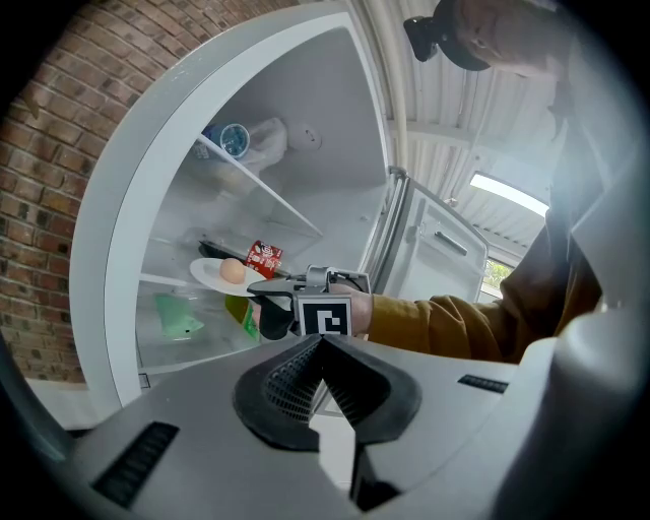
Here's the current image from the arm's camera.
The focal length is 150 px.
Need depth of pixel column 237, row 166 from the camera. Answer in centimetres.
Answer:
It's 19.7 centimetres away.
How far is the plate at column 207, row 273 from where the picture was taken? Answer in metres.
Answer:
The camera is 0.233 metres from the plate at column 207, row 273.
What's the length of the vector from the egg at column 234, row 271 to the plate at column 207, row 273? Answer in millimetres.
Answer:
Estimated: 49 millimetres.
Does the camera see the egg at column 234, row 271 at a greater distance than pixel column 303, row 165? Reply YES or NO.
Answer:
NO
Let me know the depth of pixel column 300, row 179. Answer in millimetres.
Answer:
Close to 563 millimetres.
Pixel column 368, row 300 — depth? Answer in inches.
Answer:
The depth is 7.5 inches.
